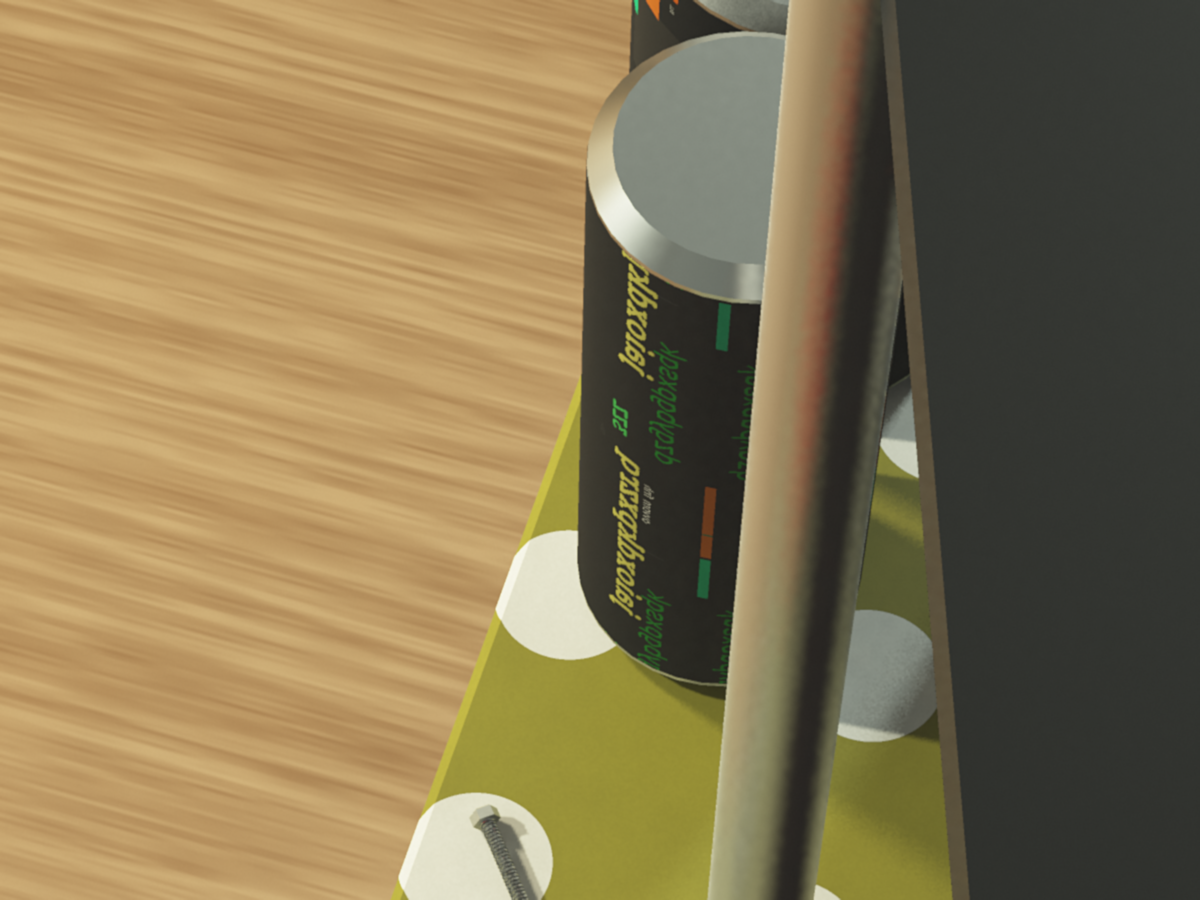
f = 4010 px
Query: How far would I have to move to get from the point at (783, 464) to the bolt located at (498, 849) in a straight line?
Result: 199mm
Query: Next, the distance between the point at (912, 446) and the point at (721, 565).
Result: 83mm
Query: Answer this for the image: the bolt located at (498, 849) closer to the camera than the point at (246, 860)?
Result: yes
Query: From the camera, how far is the point at (783, 464)?
Result: 534mm
Query: Can you measure the point at (703, 86) to the point at (246, 860)?
Result: 820mm
Query: How far away does the point at (721, 565) sit from the point where this was shot?
Result: 696mm
Query: Give me the depth of the point at (912, 446).
Result: 766mm
Query: How far is the point at (703, 86) from me, looking through this camera?
Result: 643mm
